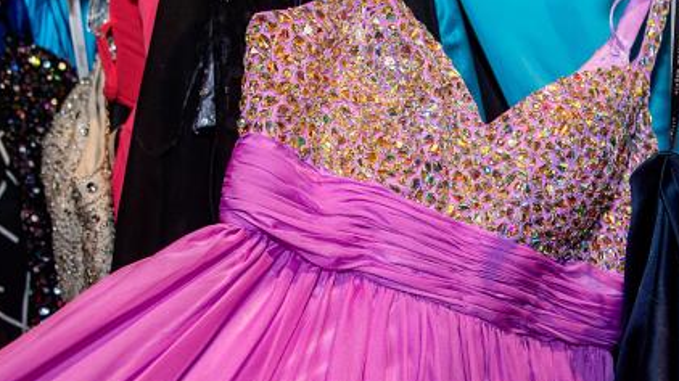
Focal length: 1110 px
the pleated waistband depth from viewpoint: 98cm
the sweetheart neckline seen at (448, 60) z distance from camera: 104cm
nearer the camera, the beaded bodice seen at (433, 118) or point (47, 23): the beaded bodice seen at (433, 118)
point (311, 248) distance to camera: 98cm
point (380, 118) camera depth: 100cm
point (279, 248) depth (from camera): 100cm
